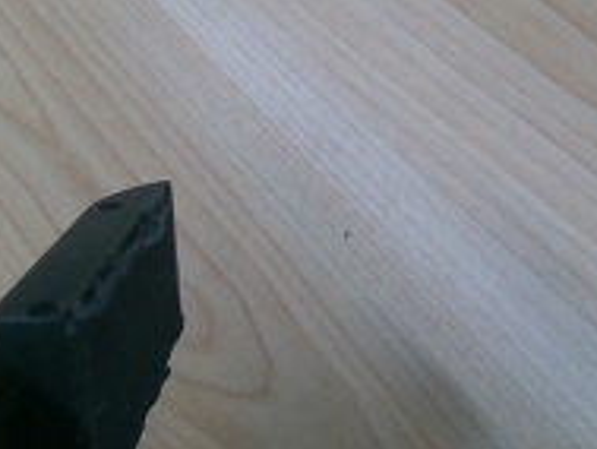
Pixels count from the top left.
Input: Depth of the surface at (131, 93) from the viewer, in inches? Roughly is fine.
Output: approx. 6 in
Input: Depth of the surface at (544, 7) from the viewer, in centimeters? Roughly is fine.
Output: approx. 17 cm
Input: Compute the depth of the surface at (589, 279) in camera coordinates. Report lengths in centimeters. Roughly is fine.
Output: approx. 14 cm
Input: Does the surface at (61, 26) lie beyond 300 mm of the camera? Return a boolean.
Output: false
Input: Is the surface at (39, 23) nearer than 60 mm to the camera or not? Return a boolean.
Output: false
